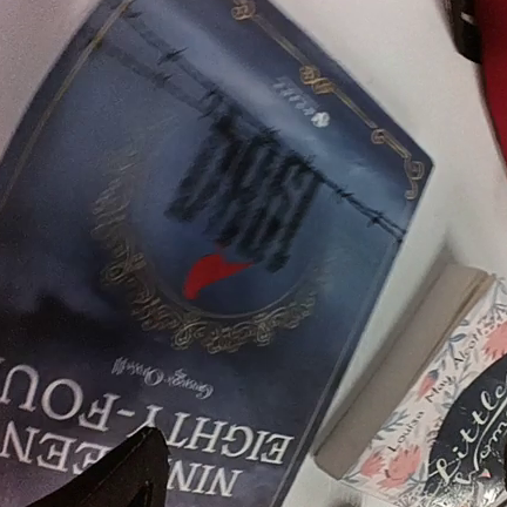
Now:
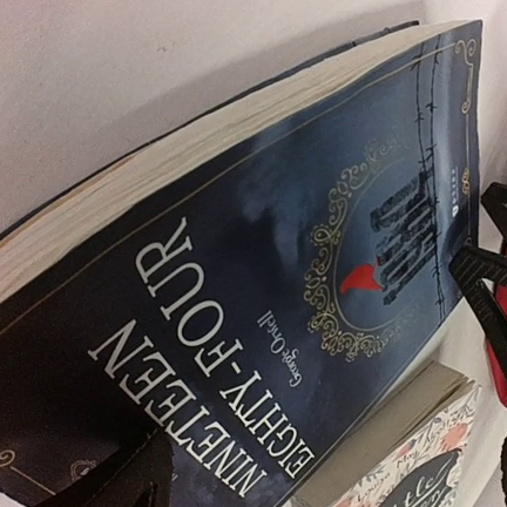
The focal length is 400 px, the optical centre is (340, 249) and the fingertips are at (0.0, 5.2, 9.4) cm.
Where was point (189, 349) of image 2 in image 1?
[69, 420]
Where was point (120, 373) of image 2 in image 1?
[33, 457]
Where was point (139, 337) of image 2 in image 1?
[24, 430]
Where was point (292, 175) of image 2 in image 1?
[38, 254]
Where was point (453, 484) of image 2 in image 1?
out of view
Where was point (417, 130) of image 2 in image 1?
[169, 94]
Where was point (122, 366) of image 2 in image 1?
[30, 453]
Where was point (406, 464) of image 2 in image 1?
[443, 393]
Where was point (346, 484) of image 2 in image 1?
[361, 444]
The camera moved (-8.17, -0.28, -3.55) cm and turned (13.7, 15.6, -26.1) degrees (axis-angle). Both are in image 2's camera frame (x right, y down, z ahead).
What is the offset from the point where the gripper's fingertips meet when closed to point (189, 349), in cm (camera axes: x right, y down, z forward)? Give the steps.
Match in image 1: (69, 420)
Lens distortion: too large to triangulate
Depth ≈ 9.1 cm
Right of the camera ≈ -3.7 cm
Down from the camera ≈ 2.4 cm
From the fingertips = (right, down, depth) - fingertips = (-3.7, 2.4, 9.1) - (0.0, 5.2, 9.4) = (-3.7, -2.8, -0.3) cm
Would closing now pinch that exact spot? no
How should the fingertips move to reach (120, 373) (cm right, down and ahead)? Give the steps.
Match in image 1: (33, 457)
Lens distortion: too large to triangulate
Depth ≈ 7.7 cm
Right of the camera ≈ -4.9 cm
Down from the camera ≈ 2.8 cm
From the fingertips = (right, down, depth) - fingertips = (-4.9, 2.8, 7.7) - (0.0, 5.2, 9.4) = (-4.9, -2.4, -1.7) cm
Would closing now pinch that exact spot? no
